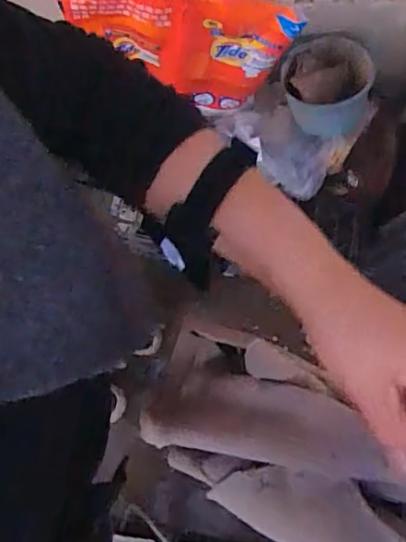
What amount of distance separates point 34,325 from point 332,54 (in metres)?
0.80

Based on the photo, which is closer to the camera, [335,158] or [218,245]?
[218,245]

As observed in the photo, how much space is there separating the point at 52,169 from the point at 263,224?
14.1cm

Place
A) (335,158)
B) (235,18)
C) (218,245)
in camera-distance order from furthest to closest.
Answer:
(335,158) > (235,18) > (218,245)

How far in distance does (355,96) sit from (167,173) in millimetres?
578

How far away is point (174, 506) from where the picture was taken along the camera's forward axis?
1307 millimetres

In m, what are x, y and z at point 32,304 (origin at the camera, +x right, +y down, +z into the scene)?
(-0.086, 0.015, 0.275)

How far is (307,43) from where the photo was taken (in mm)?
910

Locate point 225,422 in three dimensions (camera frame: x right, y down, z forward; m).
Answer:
(0.019, 0.155, 0.652)

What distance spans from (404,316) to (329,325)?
0.04m

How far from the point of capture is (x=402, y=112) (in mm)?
986

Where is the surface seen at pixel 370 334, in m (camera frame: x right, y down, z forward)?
(0.096, 0.032, 0.349)

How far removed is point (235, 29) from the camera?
0.73 metres

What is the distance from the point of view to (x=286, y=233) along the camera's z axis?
35.9 centimetres

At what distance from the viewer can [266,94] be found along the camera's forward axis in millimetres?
1016

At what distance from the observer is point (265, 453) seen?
540 mm

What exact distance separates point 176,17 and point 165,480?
1.00m

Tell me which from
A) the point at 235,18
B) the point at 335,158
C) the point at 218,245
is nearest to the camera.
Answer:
the point at 218,245

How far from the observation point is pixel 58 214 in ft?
1.00

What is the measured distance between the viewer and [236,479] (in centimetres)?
60.8

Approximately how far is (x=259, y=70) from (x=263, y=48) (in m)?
0.05
